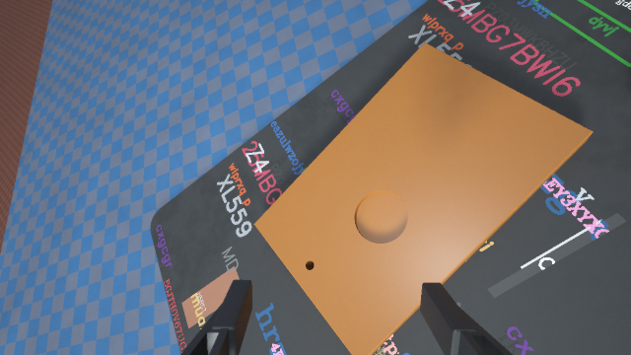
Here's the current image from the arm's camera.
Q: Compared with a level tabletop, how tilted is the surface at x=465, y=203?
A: about 0°
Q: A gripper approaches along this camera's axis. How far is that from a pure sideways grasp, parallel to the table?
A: about 60°
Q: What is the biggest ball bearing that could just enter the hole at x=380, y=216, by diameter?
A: about 3cm
